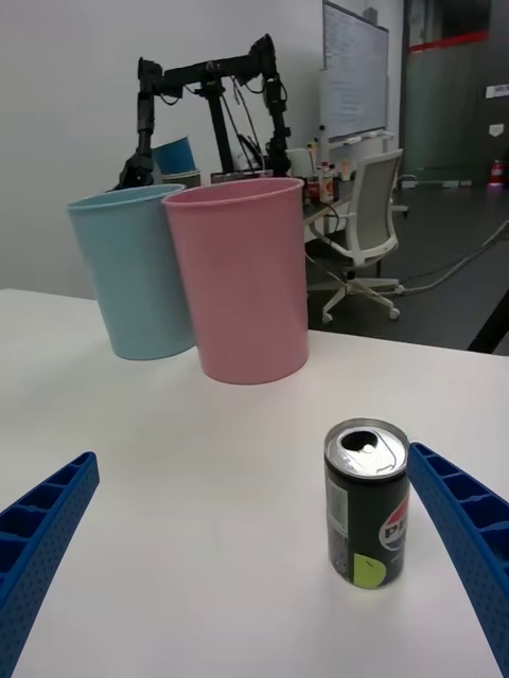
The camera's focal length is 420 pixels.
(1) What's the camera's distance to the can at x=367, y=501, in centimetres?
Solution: 24 centimetres
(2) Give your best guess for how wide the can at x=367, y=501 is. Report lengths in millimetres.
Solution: 50 millimetres
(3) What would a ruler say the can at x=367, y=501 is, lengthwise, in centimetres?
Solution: 11 centimetres
